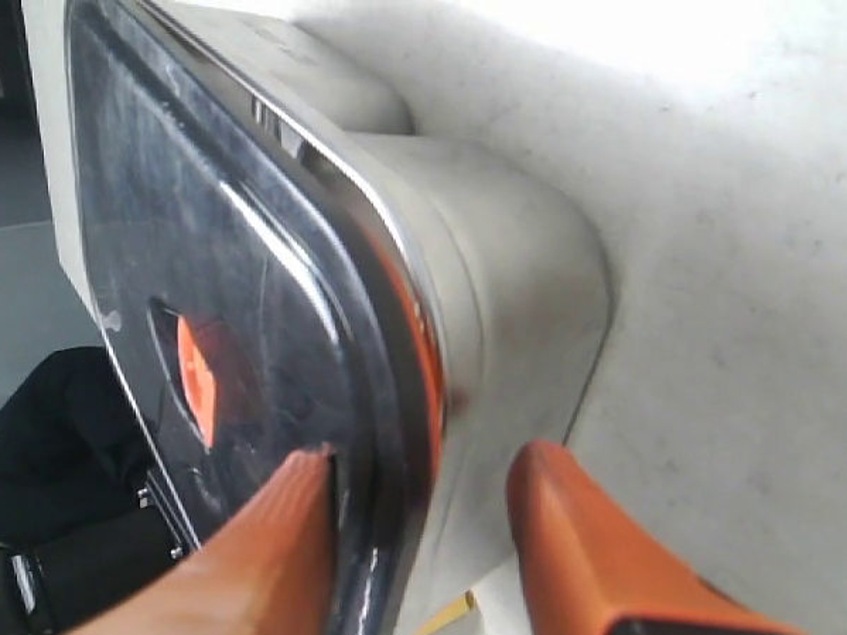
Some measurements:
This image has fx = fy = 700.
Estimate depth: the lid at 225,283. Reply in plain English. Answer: 14.4 centimeters or so.
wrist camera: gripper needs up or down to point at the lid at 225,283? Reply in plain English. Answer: Up, in its own frame.
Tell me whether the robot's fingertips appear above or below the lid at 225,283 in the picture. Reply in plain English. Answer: In the picture, the robot's fingertips are below the lid at 225,283.
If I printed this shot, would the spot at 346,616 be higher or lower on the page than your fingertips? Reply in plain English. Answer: In the shot, the spot at 346,616 appears lower than the fingertips.
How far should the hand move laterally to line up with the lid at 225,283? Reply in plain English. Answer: Approximately 4.2 centimeters to the left.
